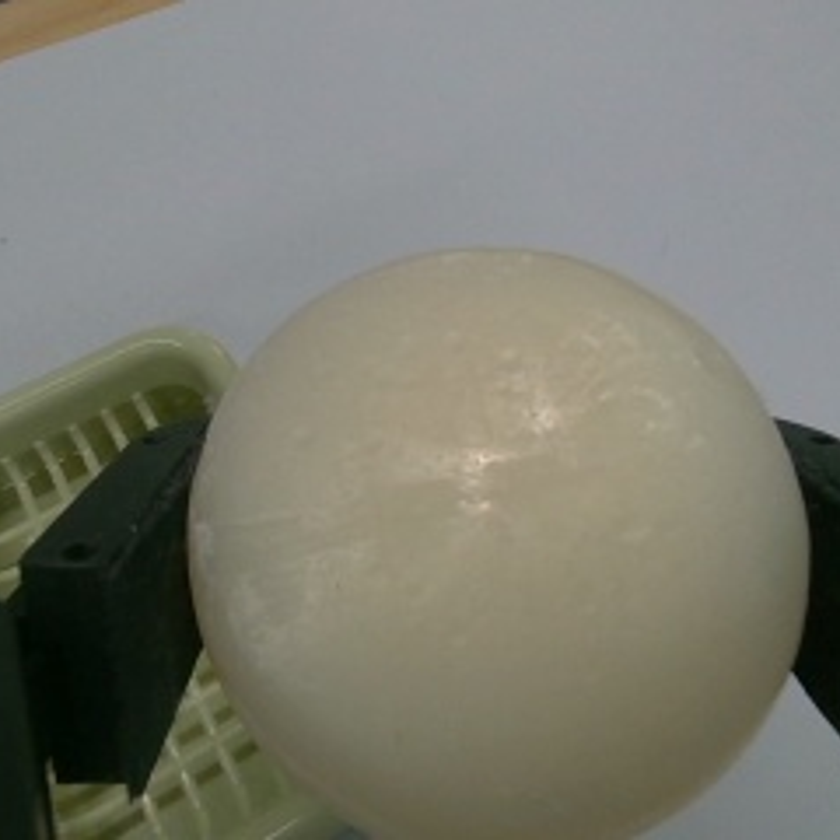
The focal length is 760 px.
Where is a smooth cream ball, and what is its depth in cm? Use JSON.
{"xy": [502, 526], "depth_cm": 6.9}
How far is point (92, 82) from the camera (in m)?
0.281
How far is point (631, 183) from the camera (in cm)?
25.4
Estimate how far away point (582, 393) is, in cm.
7.4
